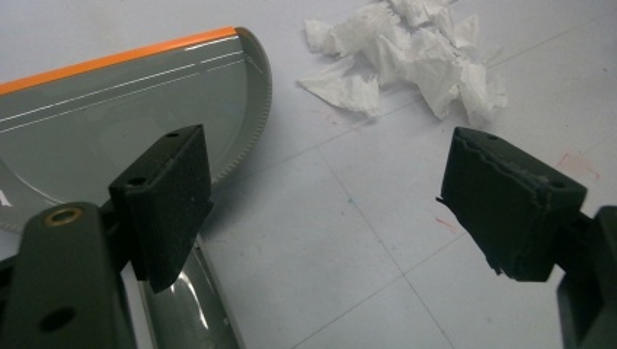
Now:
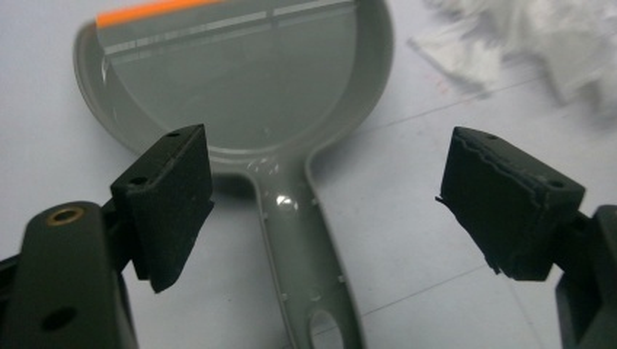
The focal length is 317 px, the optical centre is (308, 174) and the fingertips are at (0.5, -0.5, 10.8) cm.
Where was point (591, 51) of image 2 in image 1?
[444, 73]
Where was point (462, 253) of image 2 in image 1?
[369, 274]
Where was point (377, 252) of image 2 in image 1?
[284, 288]
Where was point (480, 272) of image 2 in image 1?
[388, 290]
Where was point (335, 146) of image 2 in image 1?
[233, 187]
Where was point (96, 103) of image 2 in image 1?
out of view
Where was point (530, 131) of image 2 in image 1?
[415, 148]
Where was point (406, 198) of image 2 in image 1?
[309, 229]
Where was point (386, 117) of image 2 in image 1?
[281, 153]
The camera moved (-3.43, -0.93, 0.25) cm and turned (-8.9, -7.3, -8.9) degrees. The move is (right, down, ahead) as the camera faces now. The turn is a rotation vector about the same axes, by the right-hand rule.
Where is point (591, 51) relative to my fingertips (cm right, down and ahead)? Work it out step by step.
Match in image 1: (444, 73)
Lens distortion: small
Corrected for the turn = (444, 73) rotated by (8.9, 7.3, 8.9) degrees = (526, 35)
Parallax in x = 526 - 591 = -65 px
Pixels from centre = 526 - 308 = 218 px
Depth = (focal length * move right - pixels from centre * move ahead) / parallax = (317 * (-3.43) - 218 * 0.25) / (-65) = (-1087.31 - 54.5) / (-65) = -1141.81 / (-65) = 17.6 cm
Right of the camera ≈ 15.9 cm
Down from the camera ≈ -6.9 cm
From the fingertips = (right, down, depth) - fingertips = (15.9, -6.9, 17.6) - (0.5, -0.5, 10.8) = (15.4, -6.4, 6.8) cm
Is that point where the fingertips would close? no
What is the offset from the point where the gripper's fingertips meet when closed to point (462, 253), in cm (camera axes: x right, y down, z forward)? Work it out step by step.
Match in image 1: (369, 274)
Lens distortion: small
Corrected for the turn = (369, 274) rotated by (8.9, 7.3, 8.9) degrees = (396, 235)
Parallax in x = 396 - 462 = -66 px
Pixels from centre = 396 - 308 = 88 px
Depth = (focal length * move right - pixels from centre * move ahead) / parallax = (317 * (-3.43) - 88 * 0.25) / (-66) = (-1087.31 - 22) / (-66) = -1109.31 / (-66) = 16.8 cm
Right of the camera = (x - centre x) * depth / focal length = (462 - 308) * 16.8 / 317 = 8.2 cm
Down from the camera = (y - centre y) * depth / focal length = (253 - 174) * 16.8 / 317 = 4.2 cm
From the fingertips = (right, down, depth) - fingertips = (8.2, 4.2, 16.8) - (0.5, -0.5, 10.8) = (7.7, 4.7, 6.0) cm
Is that point where the fingertips would close? no
